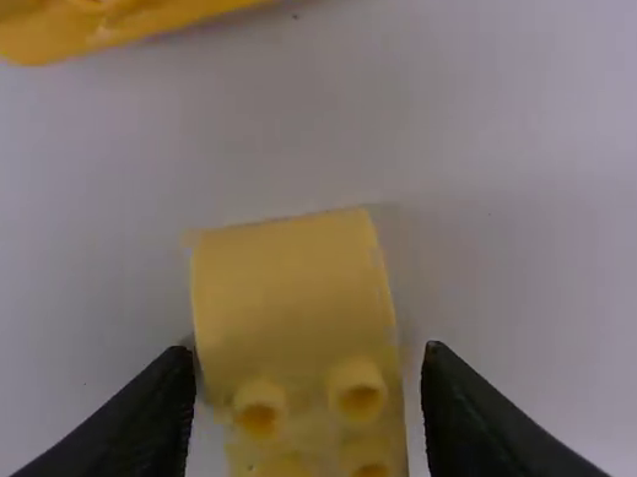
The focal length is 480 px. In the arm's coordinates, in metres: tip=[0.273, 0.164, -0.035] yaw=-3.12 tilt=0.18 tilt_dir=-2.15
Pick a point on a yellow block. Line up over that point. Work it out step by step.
Yellow block: pixel (296, 292)
Going straight down, the gripper lands at: (306, 370)
Error right in the picture ~ -0.003 m
Error up in the picture ~ 0.023 m
Picture right, in the arm's axes = (cos(yaw), sin(yaw)) = (cos(-3.12), sin(-3.12)) = (-1.000, -0.022)
Picture up, in the arm's axes = (-sin(yaw), cos(yaw)) = (0.022, -1.000)
Move = error right * picture right + error up * picture up = -0.003 * (-1.000, -0.022) + 0.023 * (0.022, -1.000) = (0.004, -0.023) m
Goal = tip + move = (0.273, 0.164) + (0.004, -0.023) = (0.277, 0.141) m
Distance to move = sqrt(0.004**2 + (-0.023)**2) = 0.023 m
Lined up before moving (within 0.02 m)? 0.023 >= 0.02, so no
